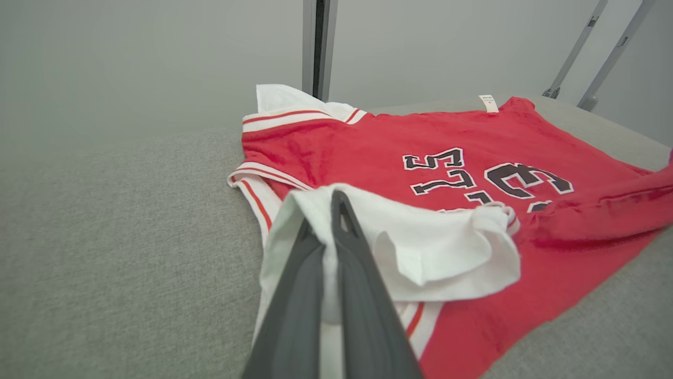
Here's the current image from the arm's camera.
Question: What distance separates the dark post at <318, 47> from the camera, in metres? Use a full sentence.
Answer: The camera sees the dark post at <318, 47> at a depth of 0.60 metres.

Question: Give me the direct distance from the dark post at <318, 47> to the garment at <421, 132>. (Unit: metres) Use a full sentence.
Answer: Between the dark post at <318, 47> and the garment at <421, 132>, the distance is 0.42 metres.

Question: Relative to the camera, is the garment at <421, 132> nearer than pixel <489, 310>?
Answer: Nope

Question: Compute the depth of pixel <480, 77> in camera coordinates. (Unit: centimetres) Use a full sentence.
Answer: Pixel <480, 77> has a depth from the camera of 82 centimetres.

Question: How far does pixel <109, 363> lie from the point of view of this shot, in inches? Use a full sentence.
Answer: Looking through the camera, pixel <109, 363> is about 4 inches away.

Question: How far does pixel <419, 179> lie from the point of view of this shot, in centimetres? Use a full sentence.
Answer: From where the picture was taken, pixel <419, 179> is about 23 centimetres away.

